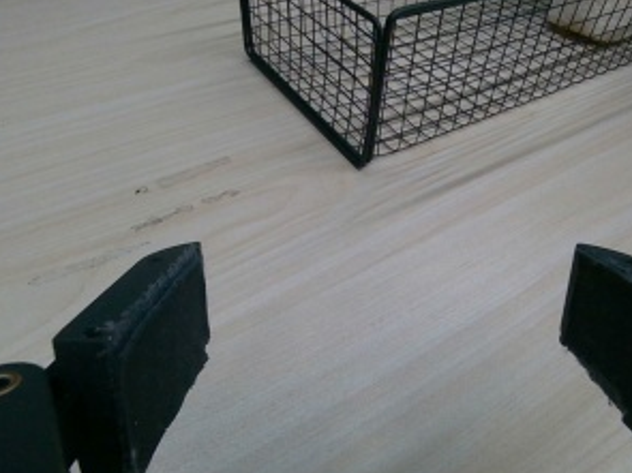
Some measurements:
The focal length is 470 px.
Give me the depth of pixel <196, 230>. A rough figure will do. 9 in.
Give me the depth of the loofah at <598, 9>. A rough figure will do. 14 in.
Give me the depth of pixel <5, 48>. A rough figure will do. 14 in.
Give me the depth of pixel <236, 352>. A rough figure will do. 7 in.
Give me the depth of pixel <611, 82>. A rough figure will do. 12 in.
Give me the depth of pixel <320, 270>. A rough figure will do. 8 in.
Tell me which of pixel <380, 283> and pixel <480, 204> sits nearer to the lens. Pixel <380, 283>.
